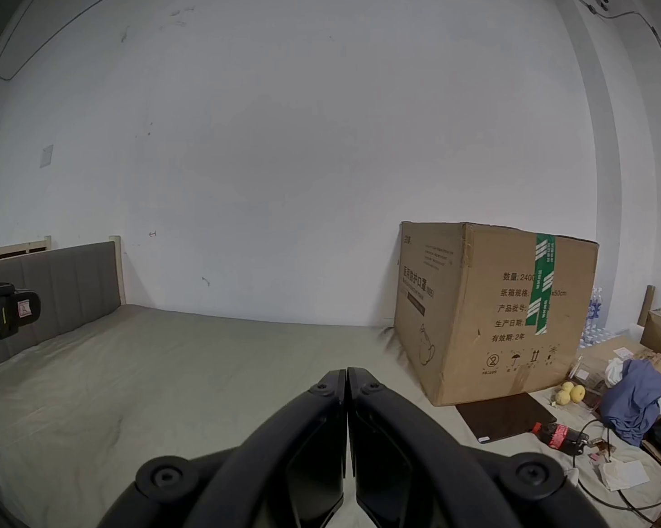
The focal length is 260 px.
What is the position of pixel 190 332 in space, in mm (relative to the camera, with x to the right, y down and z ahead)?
(-597, 289, 970)

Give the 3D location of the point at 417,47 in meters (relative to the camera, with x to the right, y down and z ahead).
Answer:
(0.422, -1.119, 0.959)

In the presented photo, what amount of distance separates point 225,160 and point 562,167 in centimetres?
185.6

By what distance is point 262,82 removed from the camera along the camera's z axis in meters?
1.024

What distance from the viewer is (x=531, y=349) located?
0.558 m

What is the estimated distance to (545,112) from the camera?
969 mm

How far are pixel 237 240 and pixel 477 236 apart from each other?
99.4 cm

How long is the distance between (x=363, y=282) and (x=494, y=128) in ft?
3.437

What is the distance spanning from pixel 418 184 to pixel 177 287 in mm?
1297

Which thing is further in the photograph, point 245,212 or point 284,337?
point 245,212

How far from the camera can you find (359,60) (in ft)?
3.253

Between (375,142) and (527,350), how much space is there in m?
1.008

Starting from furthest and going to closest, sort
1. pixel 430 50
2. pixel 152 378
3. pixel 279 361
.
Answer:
pixel 430 50 > pixel 279 361 > pixel 152 378

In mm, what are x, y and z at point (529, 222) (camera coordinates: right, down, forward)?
(1063, -223, 1089)

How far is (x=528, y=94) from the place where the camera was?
95.9 cm

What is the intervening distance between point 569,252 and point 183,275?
158.0 cm

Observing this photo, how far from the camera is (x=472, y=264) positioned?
53.2 centimetres

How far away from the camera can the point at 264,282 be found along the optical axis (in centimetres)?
117.5

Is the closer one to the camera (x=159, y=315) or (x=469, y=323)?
(x=469, y=323)

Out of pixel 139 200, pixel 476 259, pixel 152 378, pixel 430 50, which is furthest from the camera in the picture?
pixel 139 200

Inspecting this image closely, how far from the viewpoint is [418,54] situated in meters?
0.967

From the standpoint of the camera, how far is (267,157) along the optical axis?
1086 millimetres
